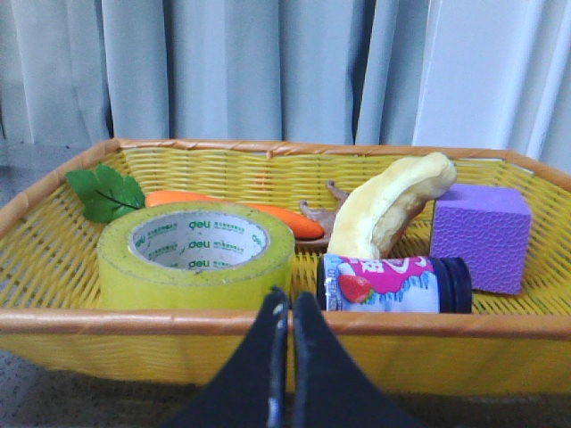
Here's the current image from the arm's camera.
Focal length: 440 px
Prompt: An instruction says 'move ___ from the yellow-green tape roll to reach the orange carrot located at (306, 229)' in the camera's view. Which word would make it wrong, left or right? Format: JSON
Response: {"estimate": "left"}

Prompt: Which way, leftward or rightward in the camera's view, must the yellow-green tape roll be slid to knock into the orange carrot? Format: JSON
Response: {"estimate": "rightward"}

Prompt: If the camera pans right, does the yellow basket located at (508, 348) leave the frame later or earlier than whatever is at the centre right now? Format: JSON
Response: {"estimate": "later"}

